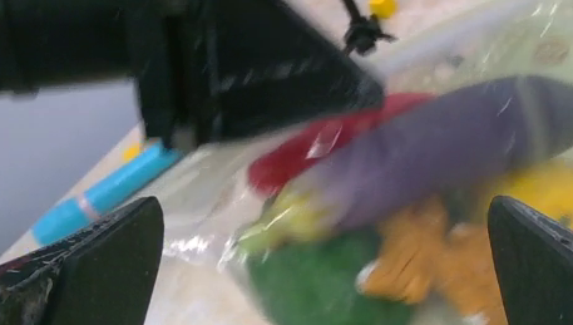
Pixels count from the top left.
point (x=196, y=106) z-depth (mm) = 189
estimated depth of point (x=542, y=94) (mm) = 239
camera proximity point (x=115, y=314) vs point (x=123, y=185) = point (x=115, y=314)
point (x=390, y=139) camera range (mm) = 225
range point (x=196, y=106) to point (x=542, y=94) (mm) = 157
